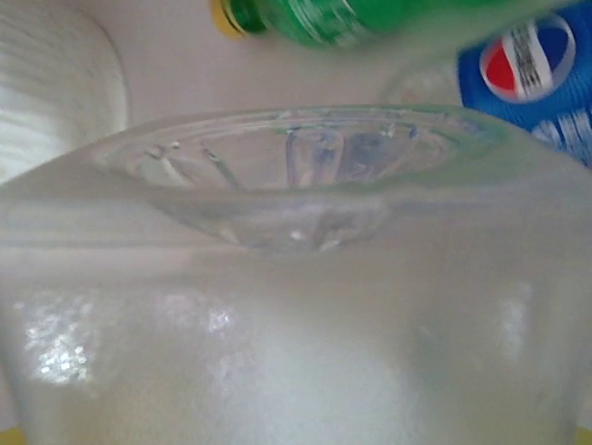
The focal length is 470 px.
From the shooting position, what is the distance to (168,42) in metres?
0.33

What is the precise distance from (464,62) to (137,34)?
27.4 cm

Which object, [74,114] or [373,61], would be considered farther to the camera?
[74,114]

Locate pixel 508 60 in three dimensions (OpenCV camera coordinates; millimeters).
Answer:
(66, -50, 147)

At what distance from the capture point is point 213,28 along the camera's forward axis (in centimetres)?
30.5

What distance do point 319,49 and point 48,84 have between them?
173 millimetres

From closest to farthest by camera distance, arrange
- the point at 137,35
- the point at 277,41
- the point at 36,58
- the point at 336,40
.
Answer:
the point at 336,40
the point at 277,41
the point at 36,58
the point at 137,35

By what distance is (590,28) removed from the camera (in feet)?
0.44

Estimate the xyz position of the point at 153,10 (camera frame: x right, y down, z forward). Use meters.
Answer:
(-0.102, -0.152, 0.342)

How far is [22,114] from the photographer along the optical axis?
0.926ft

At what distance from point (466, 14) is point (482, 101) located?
84 millimetres

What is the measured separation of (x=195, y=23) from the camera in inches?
12.41

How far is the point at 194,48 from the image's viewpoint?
1.032ft

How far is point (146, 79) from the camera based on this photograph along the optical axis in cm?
34.3

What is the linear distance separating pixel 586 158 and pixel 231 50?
216 millimetres

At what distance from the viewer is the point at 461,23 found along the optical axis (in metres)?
0.21

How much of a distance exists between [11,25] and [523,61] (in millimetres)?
288

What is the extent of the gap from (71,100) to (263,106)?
13.2 cm

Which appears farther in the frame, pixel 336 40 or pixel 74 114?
pixel 74 114

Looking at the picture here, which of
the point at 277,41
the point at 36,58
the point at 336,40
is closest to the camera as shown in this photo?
the point at 336,40

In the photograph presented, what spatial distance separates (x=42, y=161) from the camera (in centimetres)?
29.7

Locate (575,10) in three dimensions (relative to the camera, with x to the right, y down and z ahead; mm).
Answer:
(83, -63, 140)

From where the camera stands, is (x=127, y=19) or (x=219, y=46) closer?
(x=219, y=46)
